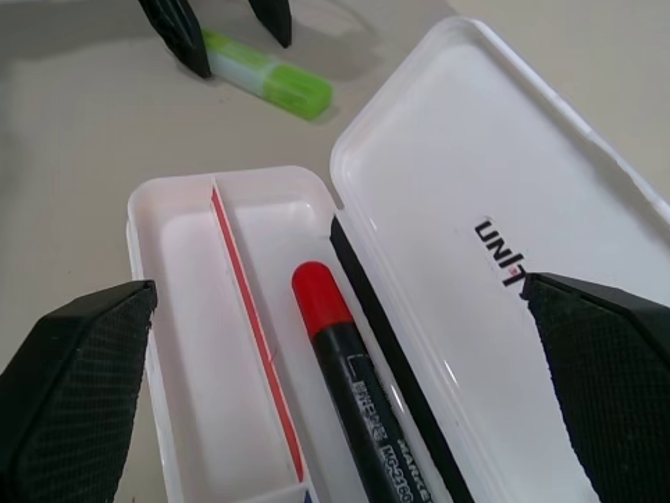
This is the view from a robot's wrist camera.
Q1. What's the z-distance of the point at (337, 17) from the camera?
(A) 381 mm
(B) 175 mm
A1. (A) 381 mm

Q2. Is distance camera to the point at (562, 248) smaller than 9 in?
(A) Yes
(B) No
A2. (A) Yes

